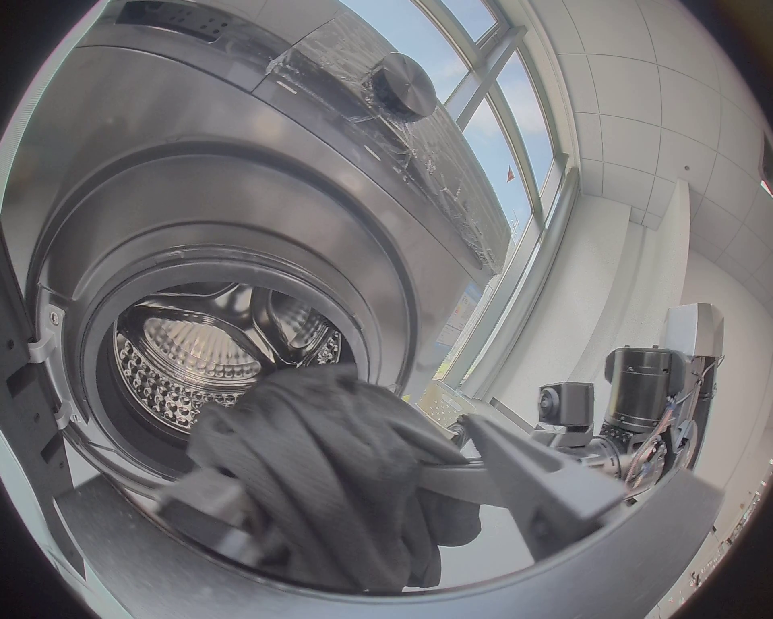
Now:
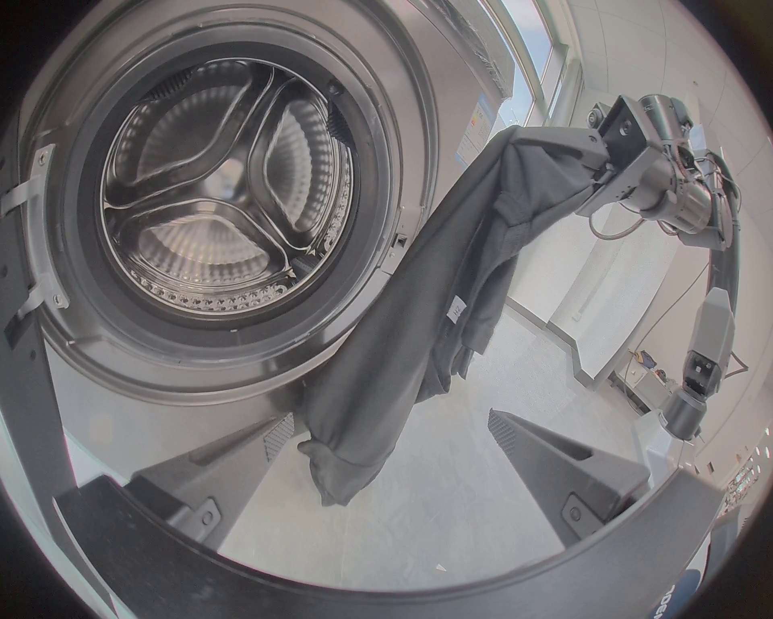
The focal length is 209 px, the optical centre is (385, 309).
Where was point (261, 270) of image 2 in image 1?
[252, 374]
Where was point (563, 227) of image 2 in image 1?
[554, 335]
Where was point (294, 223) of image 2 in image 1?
[289, 340]
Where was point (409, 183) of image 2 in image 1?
[386, 372]
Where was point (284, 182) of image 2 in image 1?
[286, 307]
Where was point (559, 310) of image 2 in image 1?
hidden
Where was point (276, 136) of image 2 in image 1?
hidden
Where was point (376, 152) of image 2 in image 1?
[355, 361]
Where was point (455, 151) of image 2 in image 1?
[435, 339]
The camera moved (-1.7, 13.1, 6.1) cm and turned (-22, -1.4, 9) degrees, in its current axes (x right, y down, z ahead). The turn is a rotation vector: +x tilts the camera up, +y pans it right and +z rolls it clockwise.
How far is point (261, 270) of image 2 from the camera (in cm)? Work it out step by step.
Match in image 1: (252, 374)
Lens distortion: too large to triangulate
Depth ≈ 46.7 cm
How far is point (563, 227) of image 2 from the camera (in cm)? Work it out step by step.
Match in image 1: (554, 335)
Lens distortion: too large to triangulate
Depth ≈ 157.0 cm
